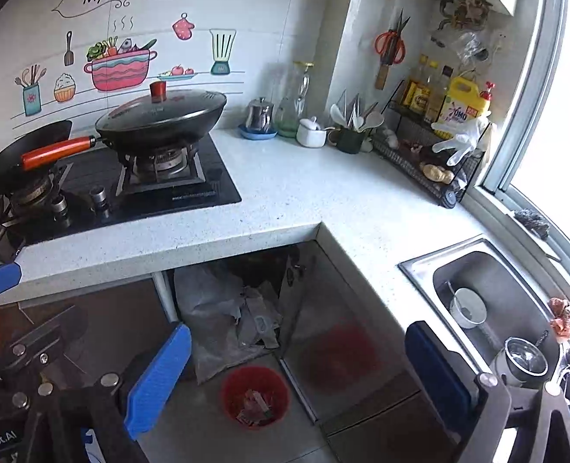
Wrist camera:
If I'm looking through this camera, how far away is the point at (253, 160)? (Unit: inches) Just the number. 26.7
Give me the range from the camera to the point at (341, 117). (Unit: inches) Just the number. 30.8
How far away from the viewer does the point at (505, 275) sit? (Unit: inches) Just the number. 20.2
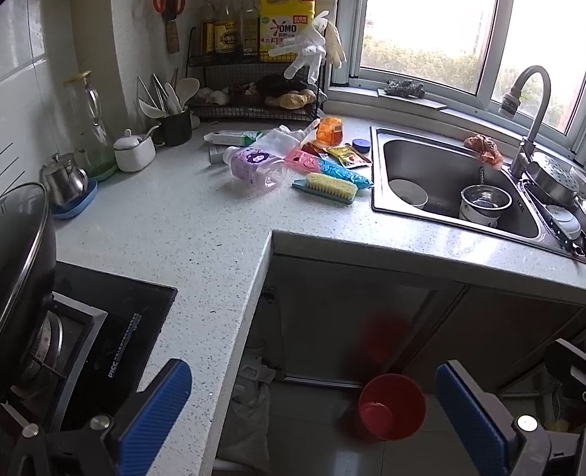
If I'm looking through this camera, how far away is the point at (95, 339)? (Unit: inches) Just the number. 11.3
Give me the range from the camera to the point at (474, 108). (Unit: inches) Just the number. 29.5
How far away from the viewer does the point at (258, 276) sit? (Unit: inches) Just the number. 15.2
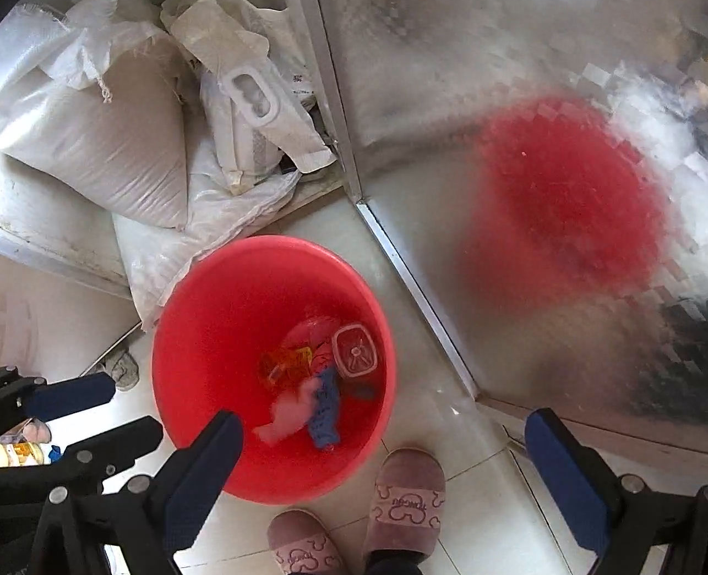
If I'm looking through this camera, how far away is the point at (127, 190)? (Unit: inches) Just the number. 13.1
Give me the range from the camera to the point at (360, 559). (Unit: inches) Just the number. 15.4
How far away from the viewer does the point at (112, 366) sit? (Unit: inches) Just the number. 21.1
